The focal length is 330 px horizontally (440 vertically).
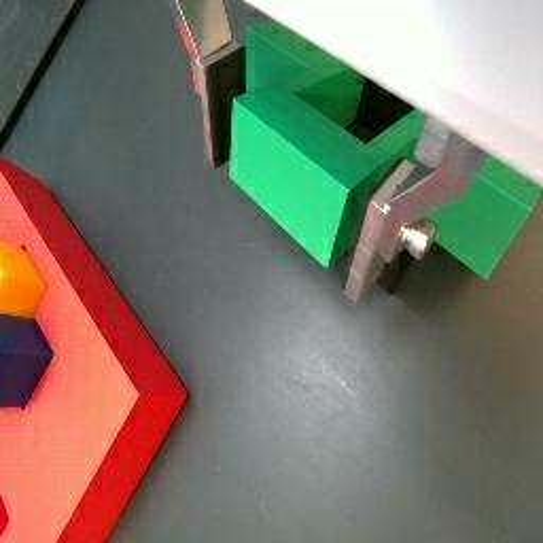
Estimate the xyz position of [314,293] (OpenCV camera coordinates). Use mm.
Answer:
(32, 9, 212)

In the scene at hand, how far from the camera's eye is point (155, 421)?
20.7 centimetres

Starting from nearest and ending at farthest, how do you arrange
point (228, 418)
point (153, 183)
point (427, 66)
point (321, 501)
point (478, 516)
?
point (427, 66)
point (478, 516)
point (321, 501)
point (228, 418)
point (153, 183)

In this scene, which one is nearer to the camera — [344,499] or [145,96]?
[344,499]

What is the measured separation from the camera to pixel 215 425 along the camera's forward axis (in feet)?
0.716

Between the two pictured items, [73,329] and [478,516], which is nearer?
[478,516]

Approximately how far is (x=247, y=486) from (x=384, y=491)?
81mm

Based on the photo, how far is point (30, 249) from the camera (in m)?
0.232

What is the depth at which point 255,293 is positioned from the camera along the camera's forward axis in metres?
0.226

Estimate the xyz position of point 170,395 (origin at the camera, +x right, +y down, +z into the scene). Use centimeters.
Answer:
(-5.9, 5.7, 20.7)

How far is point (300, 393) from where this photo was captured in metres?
0.203

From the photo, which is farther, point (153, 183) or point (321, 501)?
point (153, 183)

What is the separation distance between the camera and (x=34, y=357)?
197 mm

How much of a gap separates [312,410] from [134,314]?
0.479 ft

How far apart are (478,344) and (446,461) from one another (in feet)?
0.161

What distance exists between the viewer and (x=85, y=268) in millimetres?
249

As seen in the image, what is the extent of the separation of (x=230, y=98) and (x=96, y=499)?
7.31 inches

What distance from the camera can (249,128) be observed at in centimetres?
14.2

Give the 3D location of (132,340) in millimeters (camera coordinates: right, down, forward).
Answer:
(-88, 33, 220)

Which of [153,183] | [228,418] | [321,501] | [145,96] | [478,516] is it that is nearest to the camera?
[478,516]

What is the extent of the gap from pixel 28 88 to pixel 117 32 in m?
0.123

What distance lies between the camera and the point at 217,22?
0.146 m

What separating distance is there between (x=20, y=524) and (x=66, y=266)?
11.9cm
